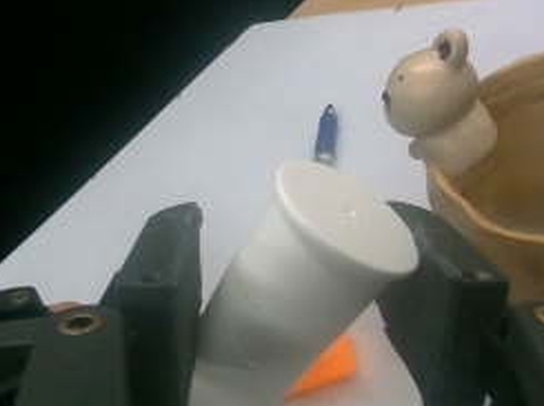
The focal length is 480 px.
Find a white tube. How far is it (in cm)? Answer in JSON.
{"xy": [327, 249], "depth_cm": 7.7}
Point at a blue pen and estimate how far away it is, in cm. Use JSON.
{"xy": [327, 151], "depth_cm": 29.6}
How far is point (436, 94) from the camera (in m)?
0.13
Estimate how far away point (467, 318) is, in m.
0.08
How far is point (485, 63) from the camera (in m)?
0.29
